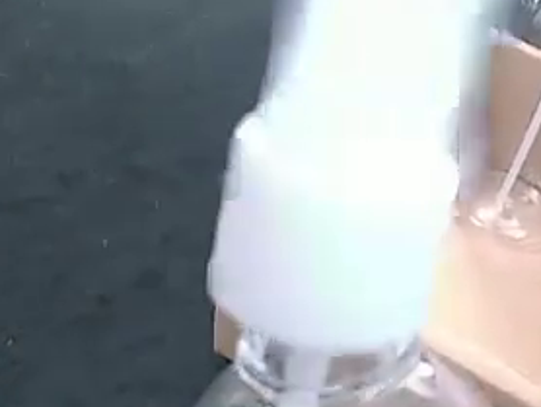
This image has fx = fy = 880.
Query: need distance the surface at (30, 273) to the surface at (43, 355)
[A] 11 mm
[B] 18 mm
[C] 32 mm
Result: [C] 32 mm
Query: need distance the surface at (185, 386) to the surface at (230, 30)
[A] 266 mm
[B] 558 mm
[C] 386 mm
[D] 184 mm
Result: [D] 184 mm
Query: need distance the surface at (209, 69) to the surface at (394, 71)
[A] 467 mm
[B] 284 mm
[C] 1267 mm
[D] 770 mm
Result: [B] 284 mm
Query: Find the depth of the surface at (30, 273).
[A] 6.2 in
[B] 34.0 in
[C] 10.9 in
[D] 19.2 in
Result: [C] 10.9 in
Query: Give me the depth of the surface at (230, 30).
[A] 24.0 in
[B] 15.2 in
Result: [B] 15.2 in
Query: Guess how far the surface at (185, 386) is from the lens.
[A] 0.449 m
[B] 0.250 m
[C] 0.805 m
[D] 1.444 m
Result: [B] 0.250 m
